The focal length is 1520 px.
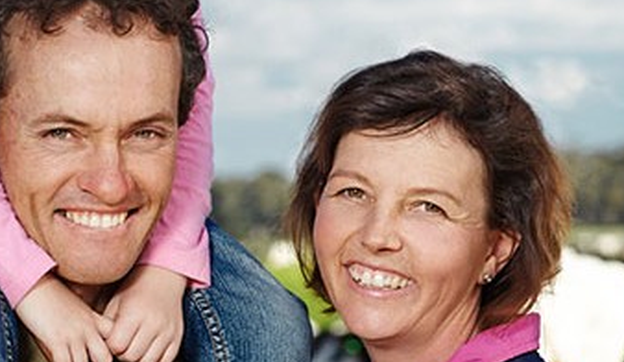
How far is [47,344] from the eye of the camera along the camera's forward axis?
251cm

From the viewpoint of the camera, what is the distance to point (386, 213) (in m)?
2.59

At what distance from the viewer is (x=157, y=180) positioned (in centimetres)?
252

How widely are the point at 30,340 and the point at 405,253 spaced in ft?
2.17

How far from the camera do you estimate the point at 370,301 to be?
8.52 feet

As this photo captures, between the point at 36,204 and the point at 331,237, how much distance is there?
0.51m

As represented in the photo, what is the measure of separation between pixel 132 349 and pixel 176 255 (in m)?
0.21

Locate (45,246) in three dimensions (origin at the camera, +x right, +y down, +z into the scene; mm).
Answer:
(-443, 109, 2538)

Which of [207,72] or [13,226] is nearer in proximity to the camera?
[13,226]

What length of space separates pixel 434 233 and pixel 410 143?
0.53ft

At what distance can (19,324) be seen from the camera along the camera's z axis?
2603 mm

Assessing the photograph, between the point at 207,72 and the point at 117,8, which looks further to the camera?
the point at 207,72

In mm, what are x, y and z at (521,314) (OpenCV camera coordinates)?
(369, 236, 2670)

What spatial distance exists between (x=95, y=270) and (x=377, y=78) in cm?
60

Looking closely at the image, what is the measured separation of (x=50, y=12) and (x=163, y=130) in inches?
10.5

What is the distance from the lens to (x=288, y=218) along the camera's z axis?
118 inches

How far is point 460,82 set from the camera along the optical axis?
2.65 metres

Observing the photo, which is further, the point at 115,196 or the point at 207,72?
the point at 207,72

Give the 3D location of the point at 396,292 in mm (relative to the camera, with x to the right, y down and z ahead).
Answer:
(143, 191, 2594)

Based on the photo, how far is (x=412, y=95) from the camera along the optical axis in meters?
2.61

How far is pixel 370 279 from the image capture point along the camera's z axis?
261 cm
